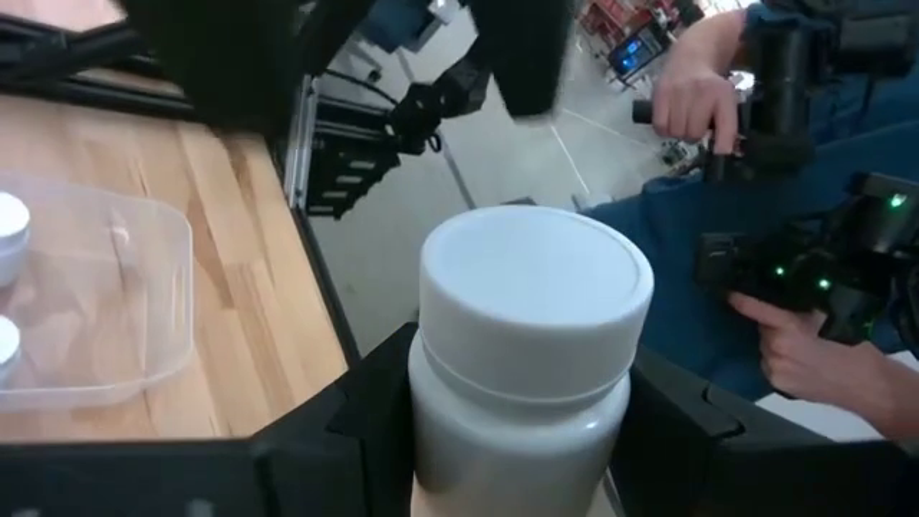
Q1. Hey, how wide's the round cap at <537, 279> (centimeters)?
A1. approximately 3.4 cm

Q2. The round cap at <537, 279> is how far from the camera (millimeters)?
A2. approximately 70 mm

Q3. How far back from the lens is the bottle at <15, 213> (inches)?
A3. approximately 12.5 in

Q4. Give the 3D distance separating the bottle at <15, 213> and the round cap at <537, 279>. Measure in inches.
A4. approximately 16.0 in

